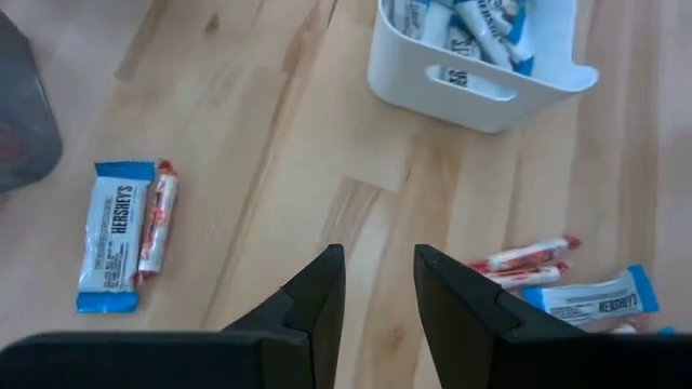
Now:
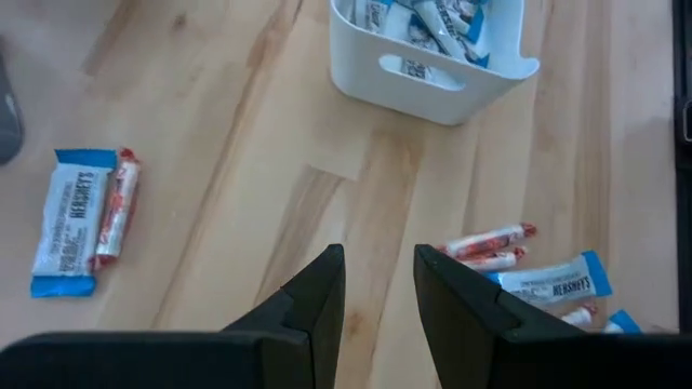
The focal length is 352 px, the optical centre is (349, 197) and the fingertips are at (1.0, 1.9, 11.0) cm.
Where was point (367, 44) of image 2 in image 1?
[415, 54]
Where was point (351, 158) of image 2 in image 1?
[390, 168]
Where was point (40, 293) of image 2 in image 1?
[86, 309]
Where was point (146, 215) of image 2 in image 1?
[186, 228]
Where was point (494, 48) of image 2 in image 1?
[539, 50]
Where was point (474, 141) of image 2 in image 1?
[515, 149]
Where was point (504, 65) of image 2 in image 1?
[554, 72]
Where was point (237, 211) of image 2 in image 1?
[276, 224]
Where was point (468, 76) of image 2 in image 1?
[518, 86]
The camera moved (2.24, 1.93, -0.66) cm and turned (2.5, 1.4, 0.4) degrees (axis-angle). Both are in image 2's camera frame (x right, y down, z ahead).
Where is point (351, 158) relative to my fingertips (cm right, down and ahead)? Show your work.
Same point in image 1: (390, 168)
Lens distortion: small
Without the rotation = (390, 168) rotated by (-2.5, -1.4, -0.4) degrees = (381, 183)
Parallax in x = 381 - 351 = 30 px
Pixels from centre = 381 - 349 = 32 px
Depth = (focal length * move right - pixels from centre * move ahead) / parallax = (352 * 2.24 - 32 * (-0.66)) / 30 = (788.48 - (-21.12)) / 30 = 809.6 / 30 = 27.0 cm
Right of the camera = (x - centre x) * depth / focal length = (351 - 349) * 27.0 / 352 = 0.2 cm
Down from the camera = (y - centre y) * depth / focal length = (158 - 197) * 27.0 / 352 = -3.0 cm
From the fingertips = (right, down, depth) - fingertips = (0.2, -3.0, 27.0) - (1.0, 1.9, 11.0) = (-0.8, -4.9, 16.0) cm
Between the fingers? no
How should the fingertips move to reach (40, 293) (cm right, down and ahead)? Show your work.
Same point in image 1: (86, 309)
Lens distortion: small
Without the rotation = (86, 309) rotated by (-2.5, -1.4, -0.4) degrees = (69, 330)
Parallax in y = 330 - 293 = 37 px
Pixels from centre = 330 - 197 = 133 px
Depth = (focal length * move down - pixels from centre * move ahead) / parallax = (352 * 1.93 - 133 * (-0.66)) / 37 = (679.36 - (-87.78)) / 37 = 767.14 / 37 = 20.7 cm
Right of the camera ≈ -18.4 cm
Down from the camera ≈ 5.7 cm
From the fingertips = (right, down, depth) - fingertips = (-18.4, 5.7, 20.7) - (1.0, 1.9, 11.0) = (-19.4, 3.8, 9.7) cm
Between the fingers? no
